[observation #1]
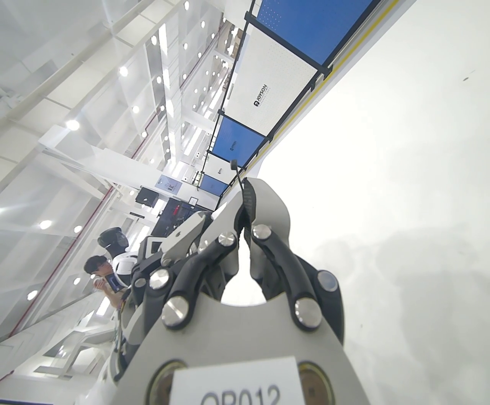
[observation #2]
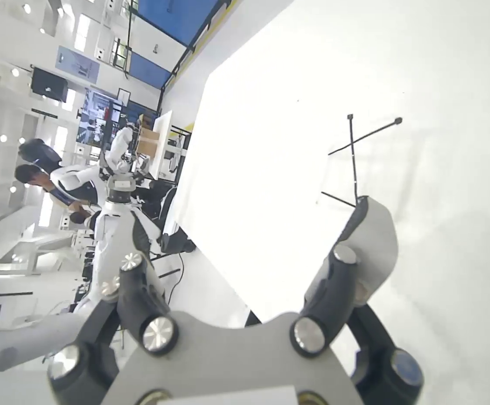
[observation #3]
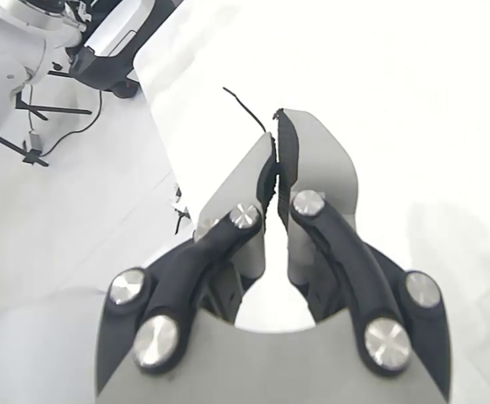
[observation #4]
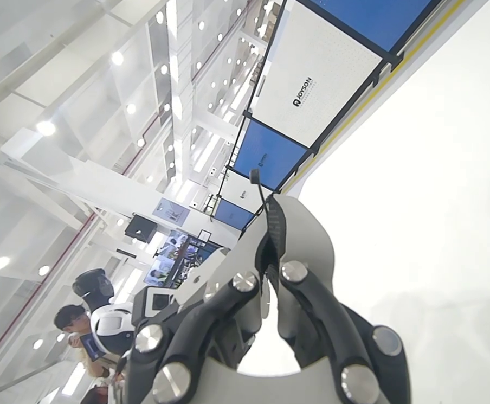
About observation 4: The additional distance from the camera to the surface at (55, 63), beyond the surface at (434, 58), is 4.07 m.
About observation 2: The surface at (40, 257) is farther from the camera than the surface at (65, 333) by 3.72 m.
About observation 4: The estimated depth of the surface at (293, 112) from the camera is 2.88 m.
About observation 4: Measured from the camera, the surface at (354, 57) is 2.15 m away.
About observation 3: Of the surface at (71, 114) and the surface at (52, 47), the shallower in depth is the surface at (52, 47).
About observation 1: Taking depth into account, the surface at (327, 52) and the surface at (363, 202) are 2.41 m apart.
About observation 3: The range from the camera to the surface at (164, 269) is 0.08 m.
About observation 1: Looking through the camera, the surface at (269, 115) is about 2.79 m away.
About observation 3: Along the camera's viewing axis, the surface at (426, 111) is 0.25 m out.
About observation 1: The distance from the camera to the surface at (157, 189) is 4.35 m.
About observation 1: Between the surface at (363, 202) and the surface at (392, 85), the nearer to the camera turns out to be the surface at (363, 202).
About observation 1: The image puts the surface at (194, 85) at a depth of 5.88 m.
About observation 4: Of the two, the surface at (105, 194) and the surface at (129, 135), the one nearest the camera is the surface at (105, 194).
